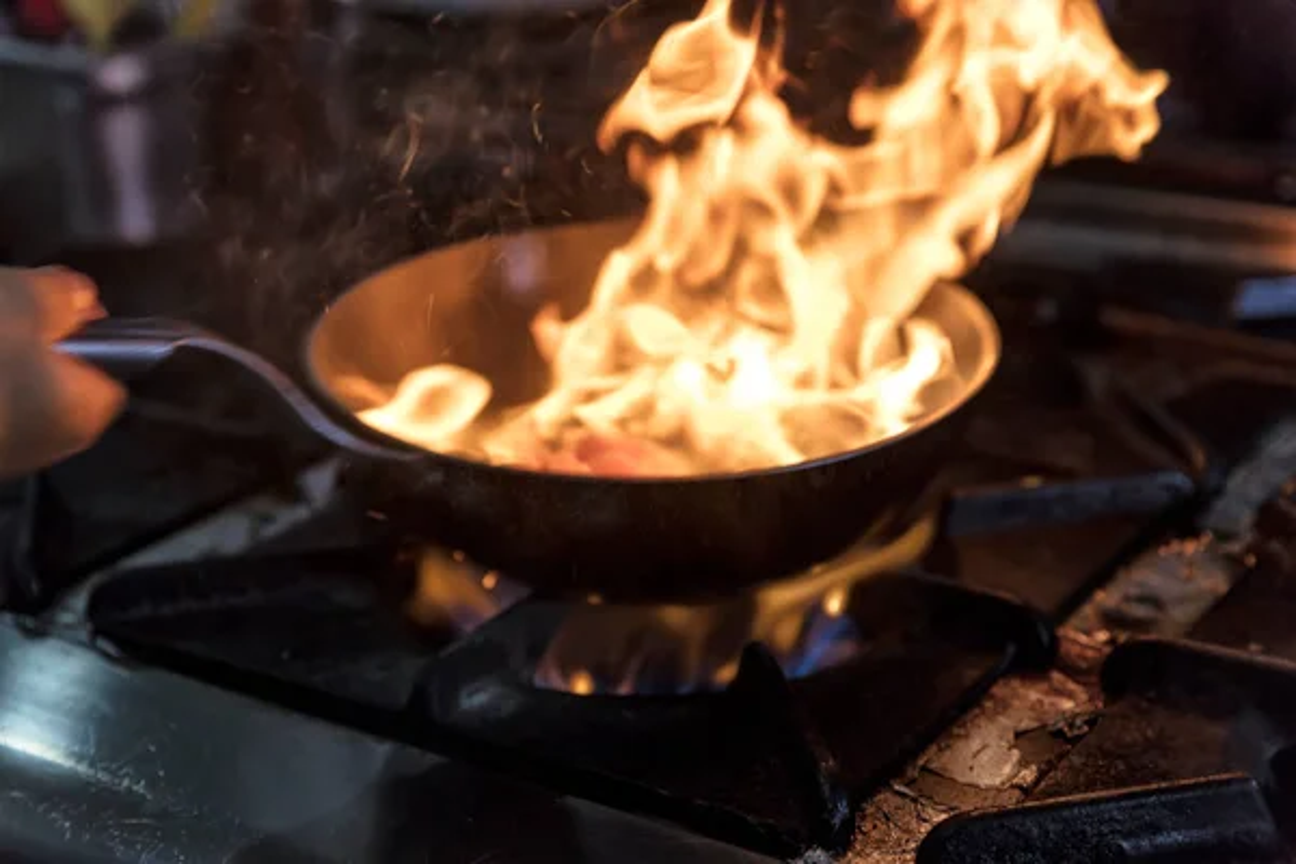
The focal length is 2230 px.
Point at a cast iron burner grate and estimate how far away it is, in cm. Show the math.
Position in the image: (569, 737)
Endpoints: (96, 627), (1035, 666)
Size in pixels = sqrt((1035 - 96)^2 + (666 - 627)^2) = 940 px
Actual size: about 35.5 cm
Depth = focal length * actual size / size in pixels = 2230 * 35.5 / 940 = 84.2 cm
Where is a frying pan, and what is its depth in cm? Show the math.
Position in the image: (573, 508)
Endpoints: (61, 346), (929, 502)
Size in pixels = sqrt((929 - 61)^2 + (502 - 346)^2) = 882 px
Actual size: about 32.7 cm
Depth = focal length * actual size / size in pixels = 2230 * 32.7 / 882 = 82.7 cm
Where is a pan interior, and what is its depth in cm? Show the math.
Position in the image: (508, 299)
Endpoints: (320, 318), (988, 312)
Size in pixels = sqrt((988 - 320)^2 + (318 - 312)^2) = 668 px
Actual size: about 29.8 cm
Depth = focal length * actual size / size in pixels = 2230 * 29.8 / 668 = 99.5 cm
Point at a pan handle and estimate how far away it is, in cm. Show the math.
Position in the image: (169, 340)
Endpoints: (87, 327), (415, 452)
Size in pixels = sqrt((415 - 87)^2 + (452 - 327)^2) = 351 px
Actual size: about 13.4 cm
Depth = focal length * actual size / size in pixels = 2230 * 13.4 / 351 = 85.1 cm
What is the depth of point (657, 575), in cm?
81.8
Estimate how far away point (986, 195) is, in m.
1.09
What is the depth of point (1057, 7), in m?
1.10
